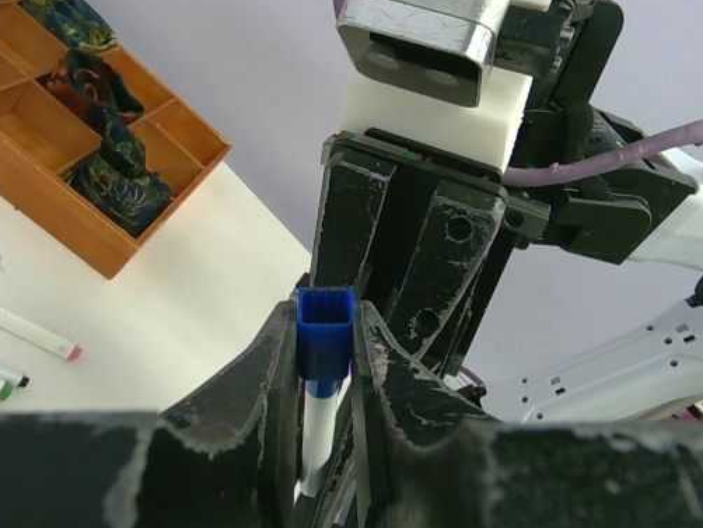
foreground pick, the spot at pixel column 293, row 385 vs the spot at pixel column 216, row 269 = spot at pixel column 293, row 385
viewer distance to the spot at pixel column 364, row 207 (cm) = 17.8
the spot at pixel column 301, row 213 camera distance (cm) = 81.2
the spot at pixel column 174, row 283 depth estimate (cm) = 52.8
sensor-to-spot at pixel column 633, row 37 distance (cm) = 63.8
